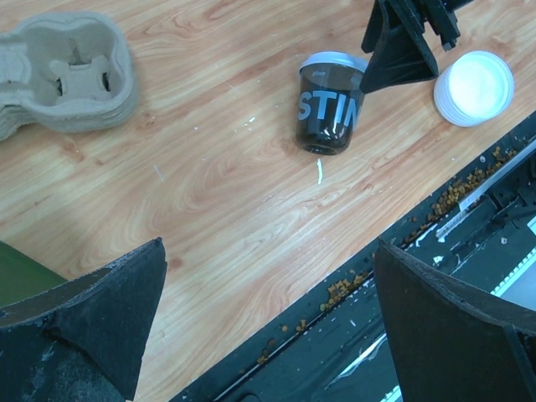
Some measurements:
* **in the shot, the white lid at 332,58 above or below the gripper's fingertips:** Above.
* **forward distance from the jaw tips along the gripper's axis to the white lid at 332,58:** 0.295 m.
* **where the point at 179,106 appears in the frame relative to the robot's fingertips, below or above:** Above.
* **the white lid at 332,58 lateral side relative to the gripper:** Right.
